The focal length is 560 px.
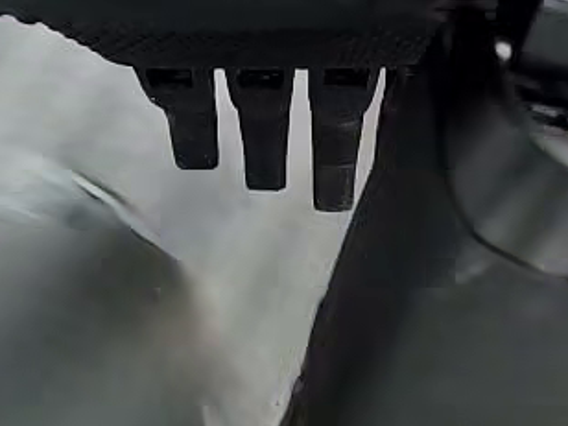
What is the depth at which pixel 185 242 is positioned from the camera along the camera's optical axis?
0.560m

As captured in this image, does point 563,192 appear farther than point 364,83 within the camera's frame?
No

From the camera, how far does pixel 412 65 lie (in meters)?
0.078

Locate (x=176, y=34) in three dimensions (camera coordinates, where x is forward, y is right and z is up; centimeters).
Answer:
(7.7, -1.5, 2.5)

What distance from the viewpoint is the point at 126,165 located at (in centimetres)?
55.2

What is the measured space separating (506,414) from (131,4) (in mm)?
69

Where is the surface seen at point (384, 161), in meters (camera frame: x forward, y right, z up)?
(0.072, 0.013, 0.007)

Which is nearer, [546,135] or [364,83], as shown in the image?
[546,135]

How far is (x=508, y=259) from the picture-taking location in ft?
0.198

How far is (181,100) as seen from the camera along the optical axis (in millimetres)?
133

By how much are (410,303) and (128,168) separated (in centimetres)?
51.4

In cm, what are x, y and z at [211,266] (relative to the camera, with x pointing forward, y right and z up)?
(56.5, -7.2, -5.2)

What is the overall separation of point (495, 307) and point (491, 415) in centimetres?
1.9

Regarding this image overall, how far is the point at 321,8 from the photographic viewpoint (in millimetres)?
63

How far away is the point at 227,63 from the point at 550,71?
50 millimetres

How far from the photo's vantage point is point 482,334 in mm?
67

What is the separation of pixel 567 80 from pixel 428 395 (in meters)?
0.043

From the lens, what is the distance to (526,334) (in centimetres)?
6.5

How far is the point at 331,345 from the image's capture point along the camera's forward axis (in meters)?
0.087
